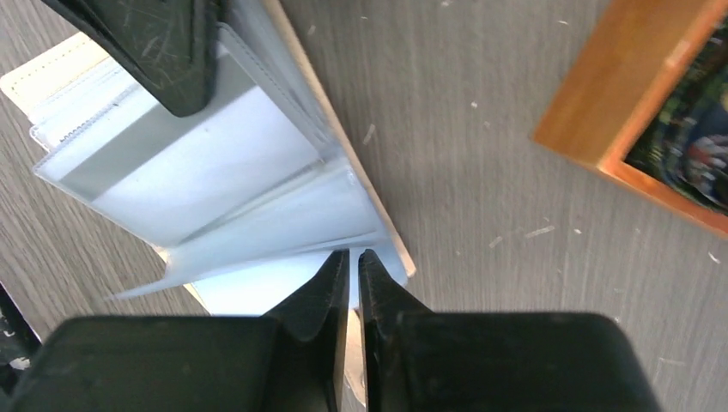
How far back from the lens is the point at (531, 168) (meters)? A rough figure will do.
Looks like 0.19 meters.
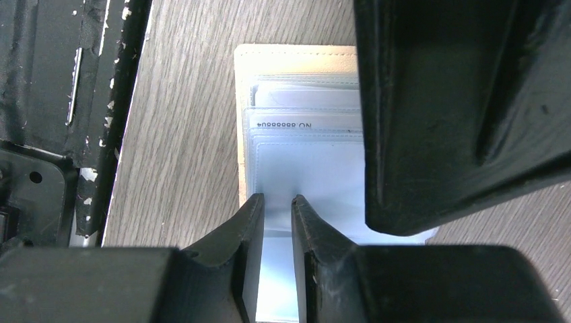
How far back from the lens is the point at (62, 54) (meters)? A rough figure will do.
Looks like 0.14 meters.
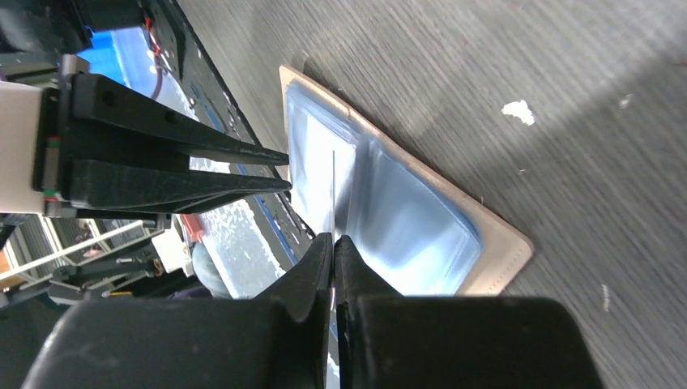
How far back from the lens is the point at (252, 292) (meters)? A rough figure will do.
Looks like 0.56 meters.
